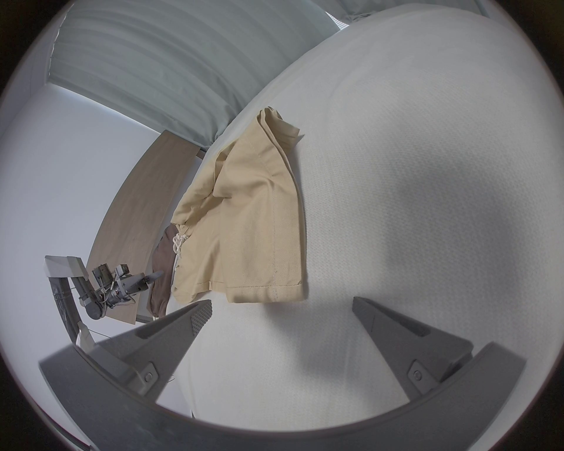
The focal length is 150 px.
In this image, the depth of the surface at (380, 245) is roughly 71 millimetres.
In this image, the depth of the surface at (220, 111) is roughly 973 millimetres.
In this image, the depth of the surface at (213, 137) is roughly 1179 millimetres.
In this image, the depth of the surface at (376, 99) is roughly 100 millimetres.
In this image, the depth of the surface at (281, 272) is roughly 101 millimetres.
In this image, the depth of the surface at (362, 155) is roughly 96 millimetres.
